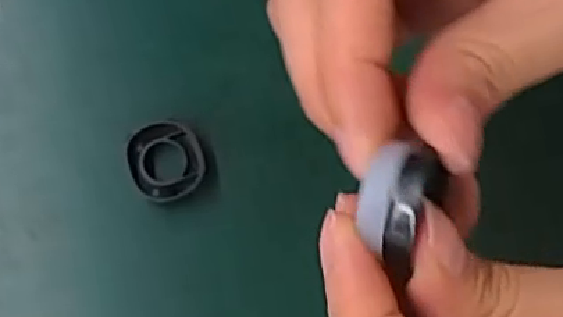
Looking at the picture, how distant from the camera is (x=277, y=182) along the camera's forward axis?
0.262 m

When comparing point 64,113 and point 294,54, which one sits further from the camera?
point 64,113

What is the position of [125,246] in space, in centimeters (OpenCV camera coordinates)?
(-5.2, 2.9, 25.8)

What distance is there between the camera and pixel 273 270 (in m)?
0.258

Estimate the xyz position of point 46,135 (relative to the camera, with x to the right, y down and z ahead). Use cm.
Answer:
(-7.8, -0.8, 26.0)

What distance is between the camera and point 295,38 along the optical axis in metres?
0.164

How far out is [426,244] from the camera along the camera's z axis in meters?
0.145

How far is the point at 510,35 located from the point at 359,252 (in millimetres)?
53

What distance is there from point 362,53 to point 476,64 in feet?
0.080

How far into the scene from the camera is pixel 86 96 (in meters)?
0.264

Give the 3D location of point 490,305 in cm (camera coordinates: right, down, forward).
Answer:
(4.0, 2.8, 15.4)

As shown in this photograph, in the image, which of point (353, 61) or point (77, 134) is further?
point (77, 134)

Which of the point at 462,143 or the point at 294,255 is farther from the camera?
the point at 294,255

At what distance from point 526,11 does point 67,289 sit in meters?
0.165

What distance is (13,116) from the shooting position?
0.857 feet

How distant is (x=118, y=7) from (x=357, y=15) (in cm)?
14.6

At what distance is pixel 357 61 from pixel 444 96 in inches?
0.73

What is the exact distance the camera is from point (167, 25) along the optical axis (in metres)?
0.272

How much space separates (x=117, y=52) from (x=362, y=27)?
5.51 inches

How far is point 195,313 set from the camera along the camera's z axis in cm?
25.4

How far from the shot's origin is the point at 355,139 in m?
0.149
